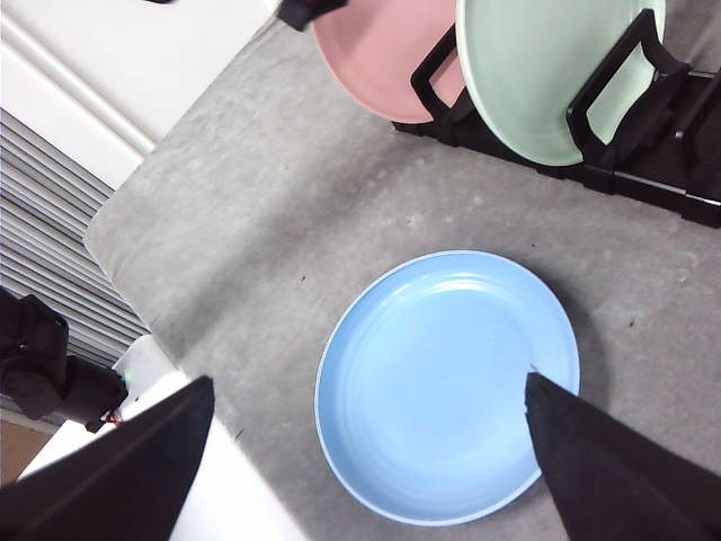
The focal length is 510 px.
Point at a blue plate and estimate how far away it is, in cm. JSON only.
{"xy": [429, 357], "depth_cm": 38.7}
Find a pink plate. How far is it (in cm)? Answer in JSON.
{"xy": [374, 42], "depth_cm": 49.1}
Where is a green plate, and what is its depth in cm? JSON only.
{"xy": [530, 53], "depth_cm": 37.1}
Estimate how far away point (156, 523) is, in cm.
9.6
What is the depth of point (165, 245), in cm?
67.5
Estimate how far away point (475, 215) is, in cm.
44.5
